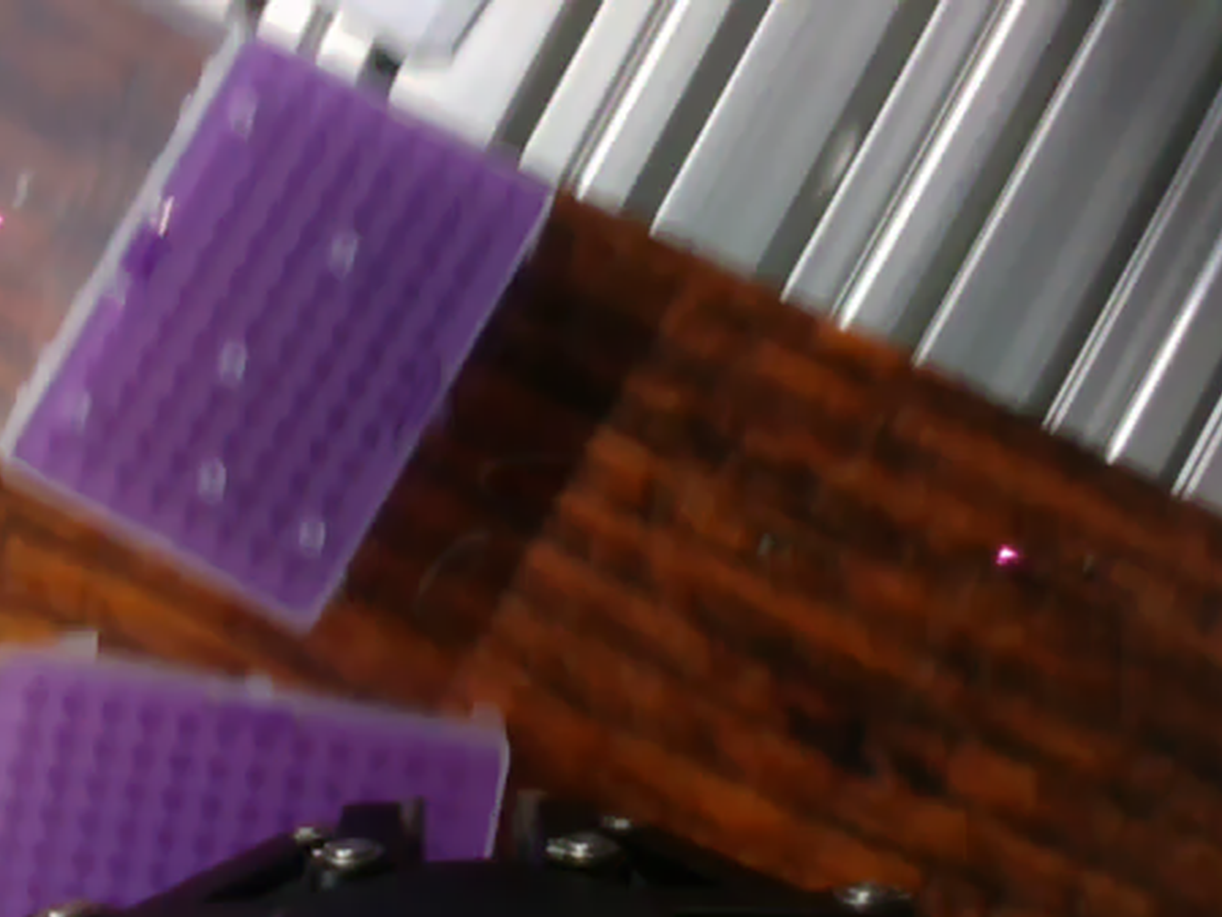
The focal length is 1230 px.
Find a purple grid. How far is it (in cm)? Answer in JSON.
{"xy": [330, 262], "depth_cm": 28.6}
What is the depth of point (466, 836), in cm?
29.7
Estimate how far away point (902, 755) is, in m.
0.327
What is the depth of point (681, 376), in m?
0.329
